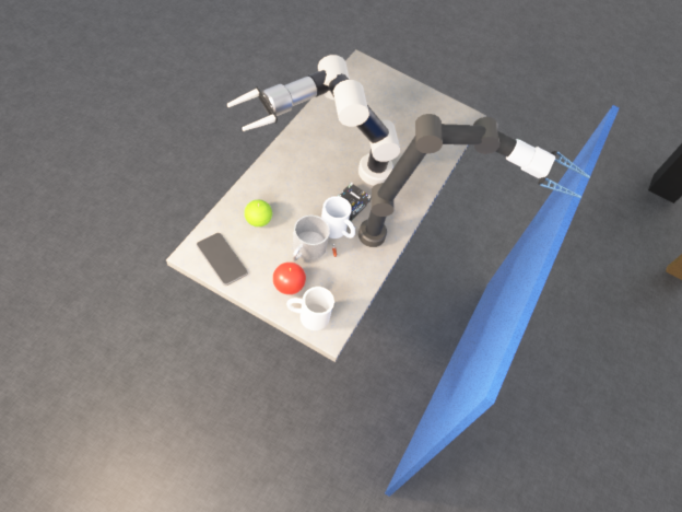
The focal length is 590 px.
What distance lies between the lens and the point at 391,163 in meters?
1.75

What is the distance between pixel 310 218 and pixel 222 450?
1.04 metres

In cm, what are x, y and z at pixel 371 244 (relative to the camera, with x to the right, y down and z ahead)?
(8.2, -3.1, 161.3)

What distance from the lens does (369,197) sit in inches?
66.23

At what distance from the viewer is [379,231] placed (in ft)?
5.23

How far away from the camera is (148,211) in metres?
2.62

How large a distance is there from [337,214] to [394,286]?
0.99 meters

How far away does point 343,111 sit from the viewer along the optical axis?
146.4 cm

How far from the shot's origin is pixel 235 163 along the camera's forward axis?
2.82m

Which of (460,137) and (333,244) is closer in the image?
(460,137)

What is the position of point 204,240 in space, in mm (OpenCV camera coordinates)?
(-353, -41, 1568)

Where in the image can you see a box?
(355,199)

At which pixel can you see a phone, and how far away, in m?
[222, 258], 1.546 m

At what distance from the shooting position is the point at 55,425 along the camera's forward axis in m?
2.13

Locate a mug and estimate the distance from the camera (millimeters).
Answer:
[310, 234], 1622 millimeters

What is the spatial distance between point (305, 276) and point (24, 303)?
4.620ft

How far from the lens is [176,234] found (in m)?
2.58

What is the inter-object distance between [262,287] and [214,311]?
3.135ft

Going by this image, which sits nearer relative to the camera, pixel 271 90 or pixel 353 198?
pixel 271 90

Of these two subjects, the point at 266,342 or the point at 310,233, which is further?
the point at 266,342
